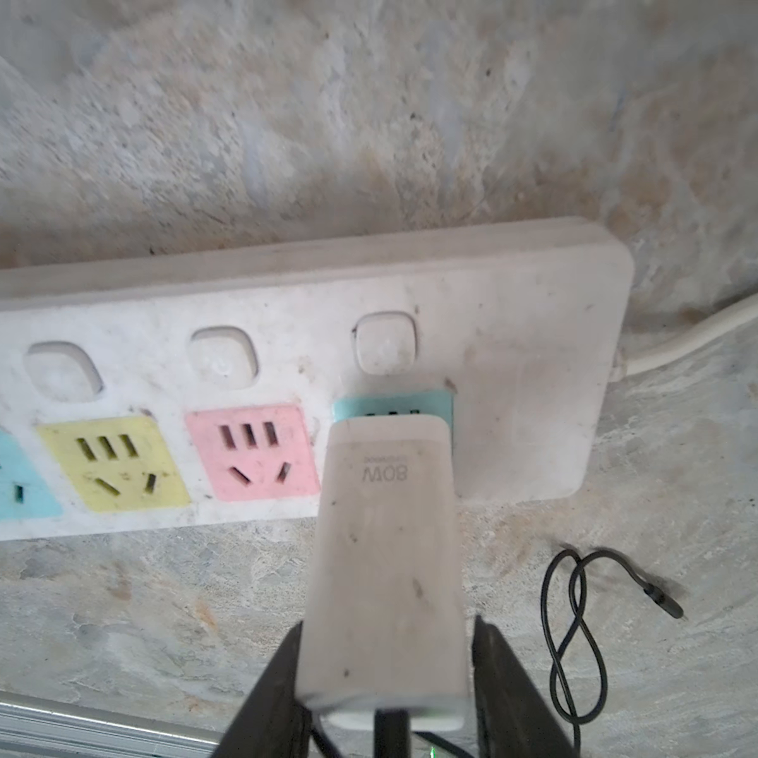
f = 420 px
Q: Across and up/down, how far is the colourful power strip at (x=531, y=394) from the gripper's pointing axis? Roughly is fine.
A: right by 4 centimeters / up by 4 centimeters
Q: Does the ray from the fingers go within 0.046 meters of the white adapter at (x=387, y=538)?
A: yes
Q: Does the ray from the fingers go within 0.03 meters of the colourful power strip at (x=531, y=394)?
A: no
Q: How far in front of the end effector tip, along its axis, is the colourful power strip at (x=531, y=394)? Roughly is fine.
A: 4 centimeters
